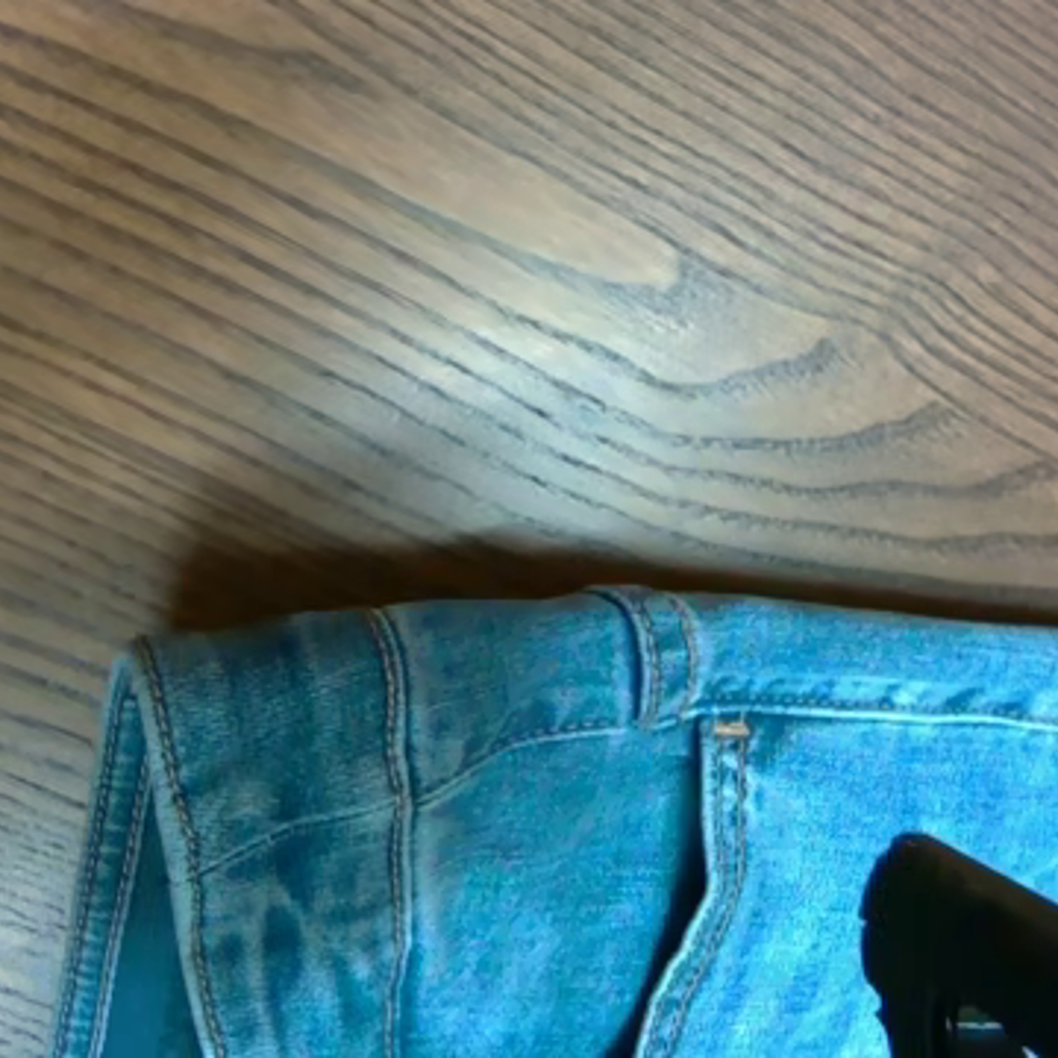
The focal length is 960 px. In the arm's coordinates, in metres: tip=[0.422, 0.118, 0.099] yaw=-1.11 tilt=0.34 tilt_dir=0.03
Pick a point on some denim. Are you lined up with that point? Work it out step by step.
Denim: pixel (492, 827)
Spot straight below the gripper: (354, 660)
Error right in the image ≈ 0.026 m
Error up in the image ≈ -0.035 m
Image right, in the arm's axes = (cos(yaw), sin(yaw)) = (cos(-1.11), sin(-1.11)) = (0.445, -0.896)
Image up, in the arm's axes = (-sin(yaw), cos(yaw)) = (0.896, 0.445)
Move = error right × image right + error up × image up = 0.026 × (0.445, -0.896) + (-0.035) × (0.896, 0.445) = (-0.020, -0.039) m
Target = tip + move = (0.422, 0.118) + (-0.020, -0.039) = (0.402, 0.079) m
Distance to move = √((-0.020)² + (-0.039)²) = 0.044 m
Lined up (within 0.02 m)? 0.044 ≥ 0.02, so no
